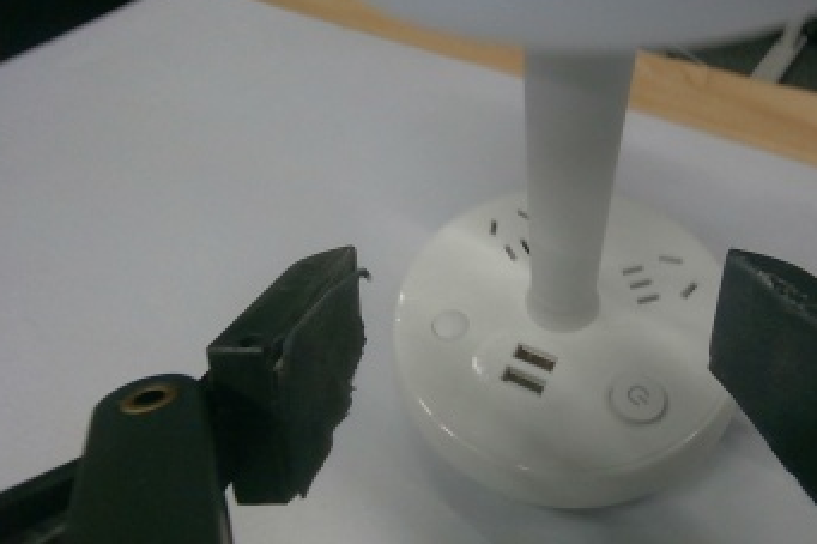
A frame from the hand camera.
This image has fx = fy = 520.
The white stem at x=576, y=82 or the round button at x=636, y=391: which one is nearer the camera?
The white stem
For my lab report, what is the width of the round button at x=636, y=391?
~1.6 cm
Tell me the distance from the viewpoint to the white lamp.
~15.3 cm
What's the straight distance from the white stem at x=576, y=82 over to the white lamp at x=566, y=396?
~9.1 cm
